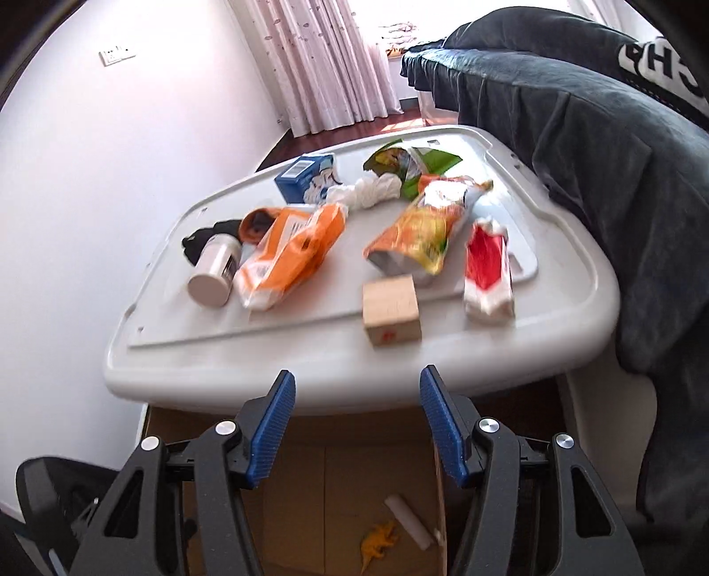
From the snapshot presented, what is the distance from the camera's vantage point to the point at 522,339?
0.157 metres

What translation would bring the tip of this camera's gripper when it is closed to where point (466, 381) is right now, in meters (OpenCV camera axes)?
(0.070, 0.011, 0.034)

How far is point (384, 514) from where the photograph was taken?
378 mm

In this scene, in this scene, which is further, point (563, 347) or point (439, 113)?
point (439, 113)

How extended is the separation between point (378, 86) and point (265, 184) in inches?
64.40

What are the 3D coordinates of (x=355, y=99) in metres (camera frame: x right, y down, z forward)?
(-0.013, -1.465, 1.497)

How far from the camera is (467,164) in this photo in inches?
12.39

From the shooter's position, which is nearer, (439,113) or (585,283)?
(585,283)

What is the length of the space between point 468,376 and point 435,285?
0.257 feet

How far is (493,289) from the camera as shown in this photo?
16.1cm

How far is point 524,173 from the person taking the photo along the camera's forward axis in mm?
266

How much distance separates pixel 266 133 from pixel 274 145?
113 mm

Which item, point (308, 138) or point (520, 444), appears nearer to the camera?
point (520, 444)

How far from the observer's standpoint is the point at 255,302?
21.0cm

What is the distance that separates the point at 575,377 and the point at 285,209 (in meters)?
0.441

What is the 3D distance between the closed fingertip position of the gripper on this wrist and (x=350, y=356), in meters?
0.061

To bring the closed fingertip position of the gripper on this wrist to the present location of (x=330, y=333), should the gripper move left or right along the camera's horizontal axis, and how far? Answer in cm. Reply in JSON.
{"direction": "left", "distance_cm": 2.2}

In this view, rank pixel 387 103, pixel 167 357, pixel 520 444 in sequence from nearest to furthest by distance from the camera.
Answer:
pixel 520 444
pixel 167 357
pixel 387 103

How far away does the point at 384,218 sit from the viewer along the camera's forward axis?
285 millimetres

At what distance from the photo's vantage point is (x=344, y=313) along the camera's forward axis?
0.217 meters

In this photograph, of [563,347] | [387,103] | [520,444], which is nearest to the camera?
[520,444]

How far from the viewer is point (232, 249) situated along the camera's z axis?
272 millimetres

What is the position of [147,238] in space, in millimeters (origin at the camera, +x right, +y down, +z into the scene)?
(-647, -216, 635)

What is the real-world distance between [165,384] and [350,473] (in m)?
0.364

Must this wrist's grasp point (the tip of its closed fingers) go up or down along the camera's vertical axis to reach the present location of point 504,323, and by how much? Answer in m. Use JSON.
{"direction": "up", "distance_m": 0.026}

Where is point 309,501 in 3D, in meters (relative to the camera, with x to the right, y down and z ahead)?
(-0.092, 0.370, 0.422)

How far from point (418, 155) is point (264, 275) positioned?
0.210 m
